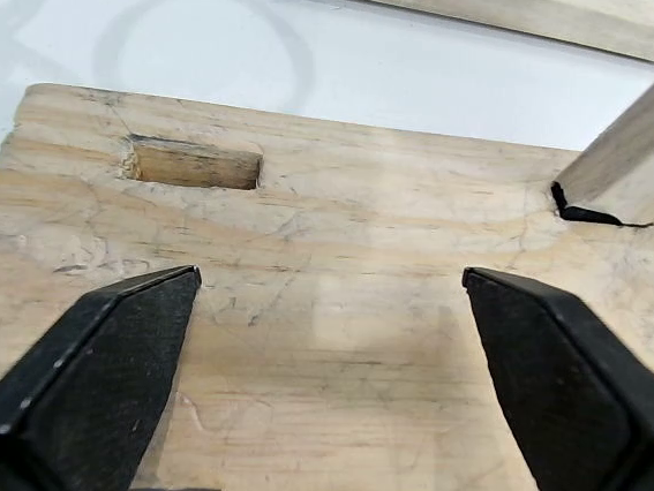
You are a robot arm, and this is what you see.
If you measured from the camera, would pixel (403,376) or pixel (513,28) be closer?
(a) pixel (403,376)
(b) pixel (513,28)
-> (a)
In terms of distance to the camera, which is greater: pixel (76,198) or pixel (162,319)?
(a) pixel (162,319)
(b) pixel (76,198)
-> (b)
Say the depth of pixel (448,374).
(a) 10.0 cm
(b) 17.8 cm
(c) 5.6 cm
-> (a)
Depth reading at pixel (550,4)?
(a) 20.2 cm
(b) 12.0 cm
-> (a)
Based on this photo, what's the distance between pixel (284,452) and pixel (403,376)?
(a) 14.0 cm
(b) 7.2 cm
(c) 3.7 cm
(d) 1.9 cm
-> (c)
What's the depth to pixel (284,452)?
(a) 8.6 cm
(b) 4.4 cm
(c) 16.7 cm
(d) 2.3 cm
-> (a)
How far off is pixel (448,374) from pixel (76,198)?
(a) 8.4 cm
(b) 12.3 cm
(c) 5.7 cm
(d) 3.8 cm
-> (b)
